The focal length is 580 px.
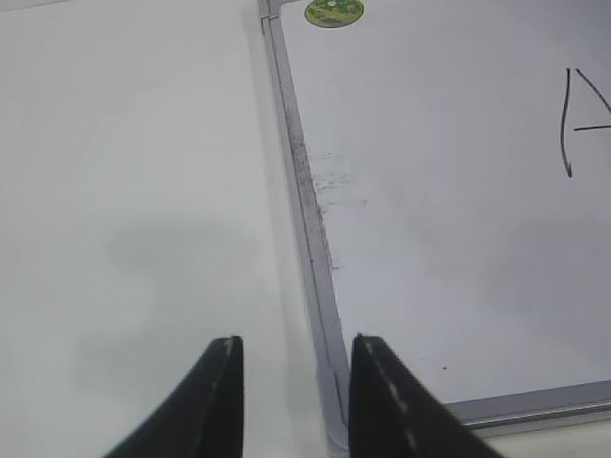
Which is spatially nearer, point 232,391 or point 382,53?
point 232,391

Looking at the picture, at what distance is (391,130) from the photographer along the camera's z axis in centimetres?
44.7

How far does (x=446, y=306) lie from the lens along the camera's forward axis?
34.6 cm

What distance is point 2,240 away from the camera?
1.350 feet

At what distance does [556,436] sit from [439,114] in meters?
0.249

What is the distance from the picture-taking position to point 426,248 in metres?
0.374

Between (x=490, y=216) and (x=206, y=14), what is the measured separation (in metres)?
0.358

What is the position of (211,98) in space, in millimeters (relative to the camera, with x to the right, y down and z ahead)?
(-81, -112, 495)

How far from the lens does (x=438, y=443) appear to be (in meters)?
0.079

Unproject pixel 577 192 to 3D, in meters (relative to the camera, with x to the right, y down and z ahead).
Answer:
(0.181, -0.024, 0.394)

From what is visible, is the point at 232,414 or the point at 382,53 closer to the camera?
the point at 232,414

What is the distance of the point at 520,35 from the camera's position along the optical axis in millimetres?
508

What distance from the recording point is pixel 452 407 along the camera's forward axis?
0.307m

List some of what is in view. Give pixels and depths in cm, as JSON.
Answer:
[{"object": "white table", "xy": [87, 200], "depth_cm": 43.0}]

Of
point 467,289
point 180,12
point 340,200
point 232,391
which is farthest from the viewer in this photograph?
point 180,12

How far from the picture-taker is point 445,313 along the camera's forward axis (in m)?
0.343

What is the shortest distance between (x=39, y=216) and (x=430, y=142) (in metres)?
0.296

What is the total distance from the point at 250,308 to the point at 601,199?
240 mm
